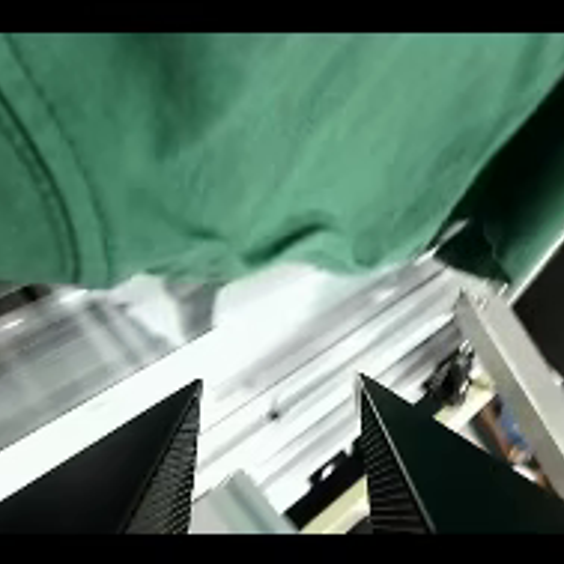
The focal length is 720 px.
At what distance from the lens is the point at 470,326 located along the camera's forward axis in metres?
0.389

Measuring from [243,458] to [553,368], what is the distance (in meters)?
0.292

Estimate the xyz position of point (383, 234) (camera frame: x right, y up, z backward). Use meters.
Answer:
(0.045, 0.021, -0.322)

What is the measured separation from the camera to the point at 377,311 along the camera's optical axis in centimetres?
36.4

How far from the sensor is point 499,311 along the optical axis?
1.305 feet

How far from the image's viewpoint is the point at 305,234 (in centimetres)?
26.3

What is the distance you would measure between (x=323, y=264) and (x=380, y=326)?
88mm

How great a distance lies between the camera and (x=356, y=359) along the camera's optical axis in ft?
1.199

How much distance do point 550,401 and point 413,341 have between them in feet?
0.267

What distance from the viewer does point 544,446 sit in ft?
1.160

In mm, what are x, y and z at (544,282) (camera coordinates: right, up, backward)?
(190, 0, -521)

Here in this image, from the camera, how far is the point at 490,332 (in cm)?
38.1

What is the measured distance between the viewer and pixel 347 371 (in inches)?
14.50

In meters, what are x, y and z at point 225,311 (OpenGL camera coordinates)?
(-0.020, -0.011, -0.259)

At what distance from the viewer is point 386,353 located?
1.266 feet

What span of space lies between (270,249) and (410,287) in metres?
0.147
